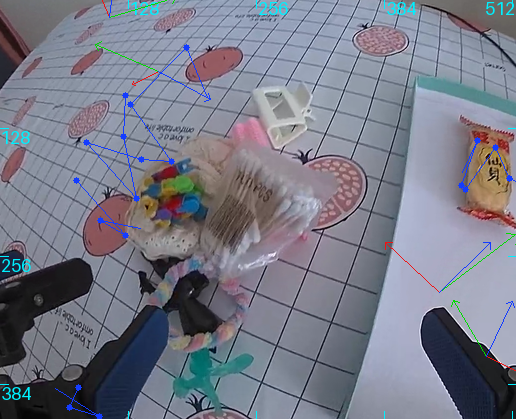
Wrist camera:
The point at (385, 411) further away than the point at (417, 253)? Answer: no
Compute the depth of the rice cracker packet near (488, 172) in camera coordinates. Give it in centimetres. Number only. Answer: 18.0
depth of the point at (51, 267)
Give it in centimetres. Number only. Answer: 11.8
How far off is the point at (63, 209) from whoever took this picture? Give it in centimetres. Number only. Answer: 30.1
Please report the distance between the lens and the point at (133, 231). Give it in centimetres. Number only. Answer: 21.9
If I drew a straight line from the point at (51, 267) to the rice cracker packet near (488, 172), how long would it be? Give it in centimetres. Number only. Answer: 28.0
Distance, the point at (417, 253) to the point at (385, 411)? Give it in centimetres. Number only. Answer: 11.6
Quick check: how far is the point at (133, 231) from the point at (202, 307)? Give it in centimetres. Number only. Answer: 7.7
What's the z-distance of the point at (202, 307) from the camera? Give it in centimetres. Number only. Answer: 20.0
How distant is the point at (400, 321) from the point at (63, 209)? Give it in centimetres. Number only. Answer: 35.1
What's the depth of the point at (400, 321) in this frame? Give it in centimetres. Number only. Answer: 18.3
